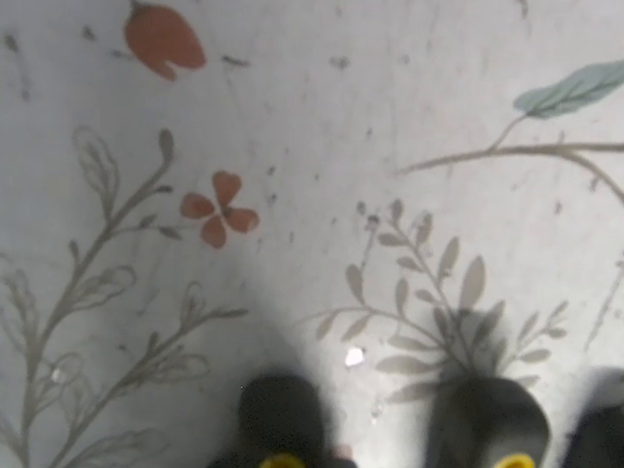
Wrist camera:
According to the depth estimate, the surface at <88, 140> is 0.069 m from the camera.
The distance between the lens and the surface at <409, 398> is 0.098 m.
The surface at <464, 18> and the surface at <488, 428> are 0.064 m apart.
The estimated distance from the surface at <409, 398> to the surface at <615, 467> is 0.042 m.
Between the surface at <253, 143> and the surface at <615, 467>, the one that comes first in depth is the surface at <253, 143>.
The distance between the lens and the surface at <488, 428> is 0.087 m.
